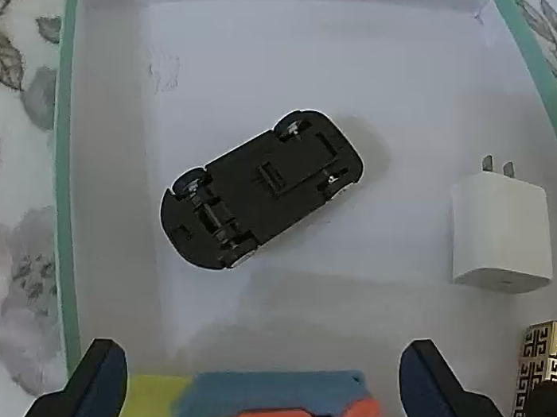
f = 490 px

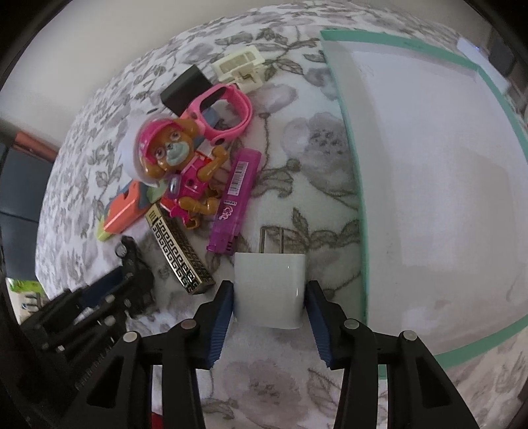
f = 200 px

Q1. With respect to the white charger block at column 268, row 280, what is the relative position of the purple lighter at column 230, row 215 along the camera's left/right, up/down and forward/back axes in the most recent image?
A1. left 2.6 centimeters; up 3.8 centimeters; forward 3.1 centimeters

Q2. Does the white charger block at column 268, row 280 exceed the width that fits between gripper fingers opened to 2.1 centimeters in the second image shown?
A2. yes

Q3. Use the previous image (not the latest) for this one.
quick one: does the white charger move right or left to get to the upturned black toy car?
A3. left

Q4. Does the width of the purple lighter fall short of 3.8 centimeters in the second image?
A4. yes

